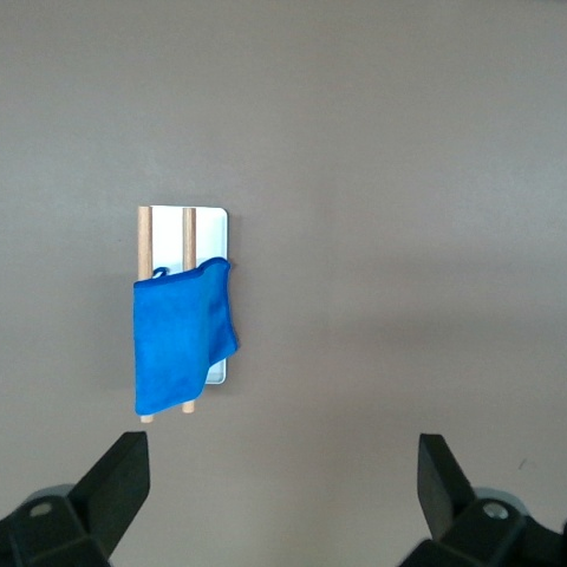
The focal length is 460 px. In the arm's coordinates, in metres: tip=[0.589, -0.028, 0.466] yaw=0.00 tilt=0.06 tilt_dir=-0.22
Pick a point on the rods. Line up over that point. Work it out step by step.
Rods: at (144, 230)
Where the gripper would land: (285, 299)
Offset right in the image ~ -0.146 m
Offset up in the image ~ 0.094 m
Image right, in the arm's axes = (cos(yaw), sin(yaw)) = (cos(0.00), sin(0.00)) = (1.000, 0.000)
Image up, in the arm's axes = (-sin(yaw), cos(yaw)) = (0.000, 1.000)
Move = offset right * image right + offset up * image up = -0.146 * (1.000, 0.000) + 0.094 * (0.000, 1.000) = (-0.146, 0.094) m
Goal = tip + move = (0.589, -0.028) + (-0.146, 0.094) = (0.443, 0.066) m
Distance to move = sqrt((-0.146)**2 + 0.094**2) = 0.174 m
Lined up already (within 0.02 m)? 0.174 >= 0.02, so no
